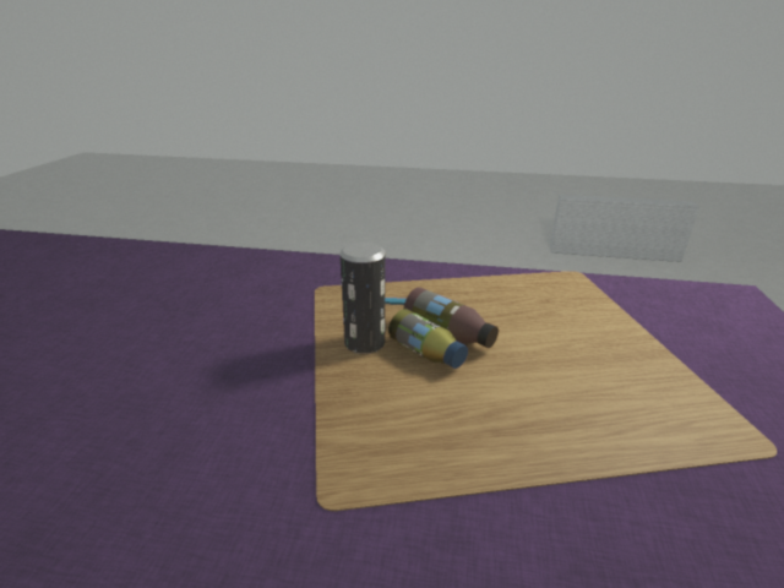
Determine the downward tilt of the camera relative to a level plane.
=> about 29 deg
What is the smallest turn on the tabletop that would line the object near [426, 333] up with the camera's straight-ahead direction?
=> about 44 deg
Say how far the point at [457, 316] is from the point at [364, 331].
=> about 119 mm
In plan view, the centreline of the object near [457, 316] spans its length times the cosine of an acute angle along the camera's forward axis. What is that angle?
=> about 48 deg
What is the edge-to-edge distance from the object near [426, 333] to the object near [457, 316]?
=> about 5 mm
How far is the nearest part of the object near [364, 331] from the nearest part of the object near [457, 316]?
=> about 43 mm
